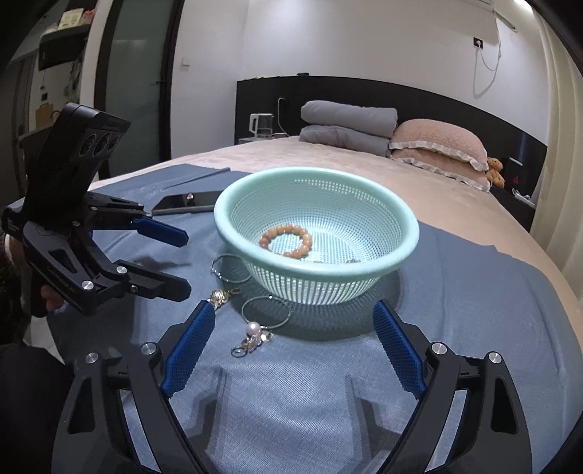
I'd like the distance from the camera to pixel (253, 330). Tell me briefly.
Along the camera's viewing axis, pixel (253, 330) is 162 mm out.
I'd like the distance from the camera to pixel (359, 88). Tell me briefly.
Along the camera's viewing axis, pixel (359, 88) is 1336 mm out.
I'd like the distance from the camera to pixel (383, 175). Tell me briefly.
Along the camera's viewing axis, pixel (383, 175) is 683 mm out.
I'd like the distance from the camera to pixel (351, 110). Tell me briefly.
Along the camera's viewing axis, pixel (351, 110) is 1166 mm out.
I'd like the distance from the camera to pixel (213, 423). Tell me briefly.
Along the camera's viewing axis, pixel (213, 423) is 101 mm out.
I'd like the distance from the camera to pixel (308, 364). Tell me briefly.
Along the camera's viewing axis, pixel (308, 364) is 145 mm out.
